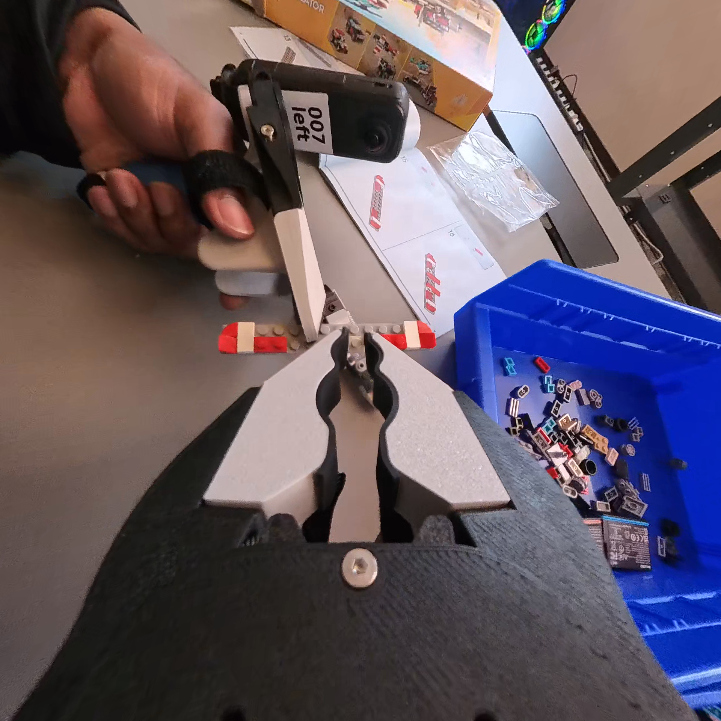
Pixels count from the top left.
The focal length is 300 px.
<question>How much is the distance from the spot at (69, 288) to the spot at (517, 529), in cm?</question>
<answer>Approximately 26.6 cm</answer>
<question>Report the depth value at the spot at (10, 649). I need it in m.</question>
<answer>Approximately 0.141 m</answer>
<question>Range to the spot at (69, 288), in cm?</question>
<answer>Approximately 19.3 cm</answer>
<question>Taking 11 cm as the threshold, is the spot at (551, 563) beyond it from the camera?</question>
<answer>Nope</answer>
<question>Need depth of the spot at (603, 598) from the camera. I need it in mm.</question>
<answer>Approximately 51 mm</answer>
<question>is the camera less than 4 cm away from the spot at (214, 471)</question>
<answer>Nope</answer>
